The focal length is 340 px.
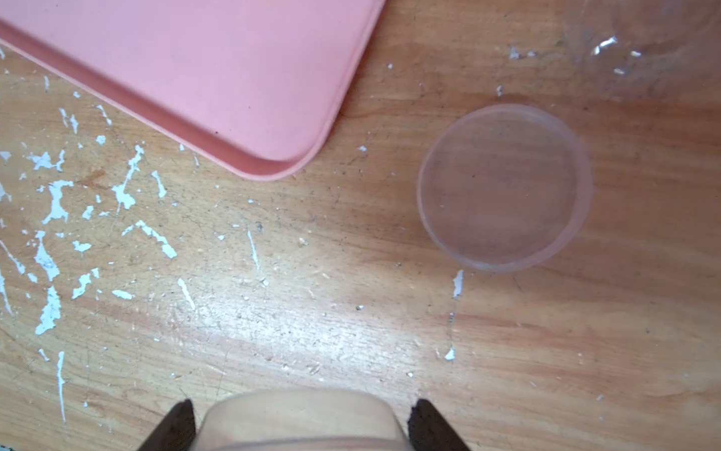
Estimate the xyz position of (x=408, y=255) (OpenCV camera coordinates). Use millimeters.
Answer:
(21, 13, 168)

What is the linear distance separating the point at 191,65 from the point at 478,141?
14.6 cm

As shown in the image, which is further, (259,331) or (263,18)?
(259,331)

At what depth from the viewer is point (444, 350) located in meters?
0.171

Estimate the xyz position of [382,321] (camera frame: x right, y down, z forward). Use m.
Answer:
(0.010, 0.045, 0.173)

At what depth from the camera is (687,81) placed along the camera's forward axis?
15.0cm

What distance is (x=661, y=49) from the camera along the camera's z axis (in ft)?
0.489

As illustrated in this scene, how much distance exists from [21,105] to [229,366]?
8.05 inches

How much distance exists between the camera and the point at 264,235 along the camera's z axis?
0.175 metres

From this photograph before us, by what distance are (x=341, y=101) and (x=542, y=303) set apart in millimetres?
122

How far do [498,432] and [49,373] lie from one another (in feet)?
0.938

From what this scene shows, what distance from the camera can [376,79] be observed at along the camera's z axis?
16.0 cm

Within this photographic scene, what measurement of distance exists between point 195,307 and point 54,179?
0.123 meters

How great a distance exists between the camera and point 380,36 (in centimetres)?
15.8

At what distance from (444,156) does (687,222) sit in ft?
0.310

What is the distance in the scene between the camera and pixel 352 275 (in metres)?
0.172

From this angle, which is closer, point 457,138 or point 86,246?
point 457,138

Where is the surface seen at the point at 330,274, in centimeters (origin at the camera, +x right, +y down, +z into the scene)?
(-1.7, 2.3, 17.3)

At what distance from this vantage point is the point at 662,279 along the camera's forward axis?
0.158 meters

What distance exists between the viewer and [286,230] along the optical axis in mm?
173

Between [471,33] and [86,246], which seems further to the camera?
[86,246]
